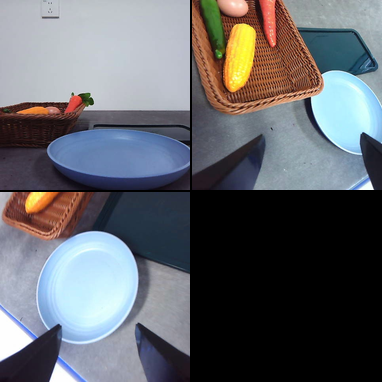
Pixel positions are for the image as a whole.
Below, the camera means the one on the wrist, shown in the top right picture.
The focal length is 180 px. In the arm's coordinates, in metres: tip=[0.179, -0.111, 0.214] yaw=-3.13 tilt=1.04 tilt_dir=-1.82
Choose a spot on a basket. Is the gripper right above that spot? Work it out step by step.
Basket: pixel (298, 67)
Going straight down, the gripper lands at: (259, 186)
Error right in the picture ~ 0.032 m
Error up in the picture ~ 0.216 m
Picture right, in the arm's axes = (cos(yaw), sin(yaw)) = (cos(-3.13), sin(-3.13)) = (-1.000, -0.012)
Picture up, in the arm's axes = (-sin(yaw), cos(yaw)) = (0.012, -1.000)
Move = error right * picture right + error up * picture up = 0.032 * (-1.000, -0.012) + 0.216 * (0.012, -1.000) = (-0.029, -0.216) m
Goal = tip + move = (0.179, -0.111) + (-0.029, -0.216) = (0.150, -0.327) m
Length of the move = sqrt((-0.029)**2 + (-0.216)**2) = 0.218 m
Lined up (within 0.02 m)? 0.218 >= 0.02, so no
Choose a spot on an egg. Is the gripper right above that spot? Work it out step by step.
Egg: pixel (232, 6)
Going straight down, the gripper lands at: (259, 186)
Error right in the picture ~ -0.118 m
Error up in the picture ~ 0.305 m
Picture right, in the arm's axes = (cos(yaw), sin(yaw)) = (cos(-3.13), sin(-3.13)) = (-1.000, -0.012)
Picture up, in the arm's axes = (-sin(yaw), cos(yaw)) = (0.012, -1.000)
Move = error right * picture right + error up * picture up = -0.118 * (-1.000, -0.012) + 0.305 * (0.012, -1.000) = (0.122, -0.304) m
Goal = tip + move = (0.179, -0.111) + (0.122, -0.304) = (0.301, -0.415) m
Length of the move = sqrt(0.122**2 + (-0.304)**2) = 0.328 m
Lined up (within 0.02 m)? 0.328 >= 0.02, so no
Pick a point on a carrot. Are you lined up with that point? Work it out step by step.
Carrot: pixel (268, 20)
Going straight down, the gripper lands at: (259, 186)
Error right in the picture ~ -0.048 m, ignoring height (the point only appears right of the landing spot because of the viewpoint)
Error up in the picture ~ 0.306 m
Picture right, in the arm's axes = (cos(yaw), sin(yaw)) = (cos(-3.13), sin(-3.13)) = (-1.000, -0.012)
Picture up, in the arm's axes = (-sin(yaw), cos(yaw)) = (0.012, -1.000)
Move = error right * picture right + error up * picture up = -0.048 * (-1.000, -0.012) + 0.306 * (0.012, -1.000) = (0.052, -0.305) m
Goal = tip + move = (0.179, -0.111) + (0.052, -0.305) = (0.231, -0.416) m
Length of the move = sqrt(0.052**2 + (-0.305)**2) = 0.309 m
Lined up (within 0.02 m)? 0.309 >= 0.02, so no
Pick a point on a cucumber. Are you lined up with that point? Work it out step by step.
Cucumber: pixel (213, 25)
Going straight down, the gripper lands at: (259, 186)
Error right in the picture ~ -0.135 m
Error up in the picture ~ 0.244 m
Picture right, in the arm's axes = (cos(yaw), sin(yaw)) = (cos(-3.13), sin(-3.13)) = (-1.000, -0.012)
Picture up, in the arm's axes = (-sin(yaw), cos(yaw)) = (0.012, -1.000)
Move = error right * picture right + error up * picture up = -0.135 * (-1.000, -0.012) + 0.244 * (0.012, -1.000) = (0.138, -0.242) m
Goal = tip + move = (0.179, -0.111) + (0.138, -0.242) = (0.317, -0.353) m
Length of the move = sqrt(0.138**2 + (-0.242)**2) = 0.279 m
Lined up (within 0.02 m)? 0.279 >= 0.02, so no
